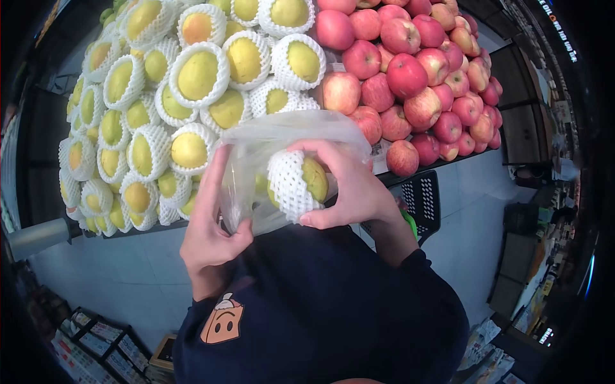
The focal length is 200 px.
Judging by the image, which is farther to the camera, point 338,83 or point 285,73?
point 338,83

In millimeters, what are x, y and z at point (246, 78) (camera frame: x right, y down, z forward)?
(-85, -157, 267)

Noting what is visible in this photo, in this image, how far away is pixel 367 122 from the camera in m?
0.35

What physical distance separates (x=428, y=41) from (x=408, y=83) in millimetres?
133

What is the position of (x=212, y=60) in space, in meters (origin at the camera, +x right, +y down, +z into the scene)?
(-0.125, -0.169, 0.220)

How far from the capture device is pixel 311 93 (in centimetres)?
38.9

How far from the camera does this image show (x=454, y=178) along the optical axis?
1.66 metres

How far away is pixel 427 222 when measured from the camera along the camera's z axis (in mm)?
1066

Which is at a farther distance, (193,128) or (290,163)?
(193,128)

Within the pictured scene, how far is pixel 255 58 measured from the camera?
25.2cm

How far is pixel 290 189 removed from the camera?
0.21 m

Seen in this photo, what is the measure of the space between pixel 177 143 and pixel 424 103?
441 millimetres

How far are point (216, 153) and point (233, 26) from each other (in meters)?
0.27

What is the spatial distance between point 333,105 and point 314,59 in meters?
0.10

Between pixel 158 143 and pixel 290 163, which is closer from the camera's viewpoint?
pixel 290 163

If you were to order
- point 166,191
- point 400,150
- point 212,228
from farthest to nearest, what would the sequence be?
1. point 400,150
2. point 166,191
3. point 212,228

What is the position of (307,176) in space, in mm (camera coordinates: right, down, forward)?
(6, -4, 216)

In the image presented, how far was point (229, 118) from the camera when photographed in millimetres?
294

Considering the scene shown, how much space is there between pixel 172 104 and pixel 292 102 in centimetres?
20.5

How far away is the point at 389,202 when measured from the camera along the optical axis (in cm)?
24.2

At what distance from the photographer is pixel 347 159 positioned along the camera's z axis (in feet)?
0.74

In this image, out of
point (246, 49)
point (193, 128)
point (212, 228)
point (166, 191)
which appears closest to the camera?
point (212, 228)

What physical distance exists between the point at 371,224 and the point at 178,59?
381 mm
